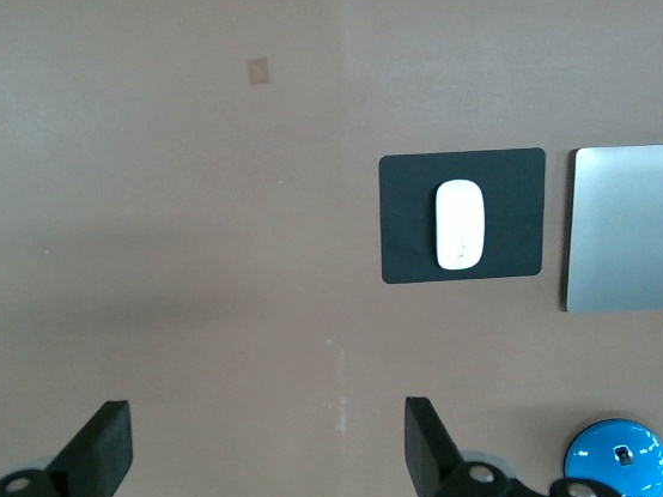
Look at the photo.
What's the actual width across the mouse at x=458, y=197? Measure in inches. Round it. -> roughly 2 in
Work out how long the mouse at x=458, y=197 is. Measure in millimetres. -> About 111 mm.
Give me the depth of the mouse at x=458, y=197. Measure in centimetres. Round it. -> The mouse at x=458, y=197 sits about 57 cm away.
